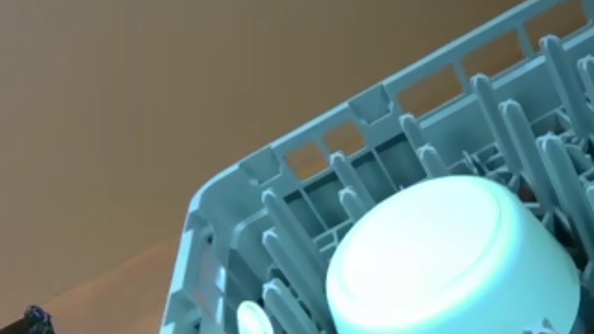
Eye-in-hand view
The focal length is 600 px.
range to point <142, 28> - 22.8 inches
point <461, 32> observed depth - 22.6 inches
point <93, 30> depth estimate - 22.8 inches
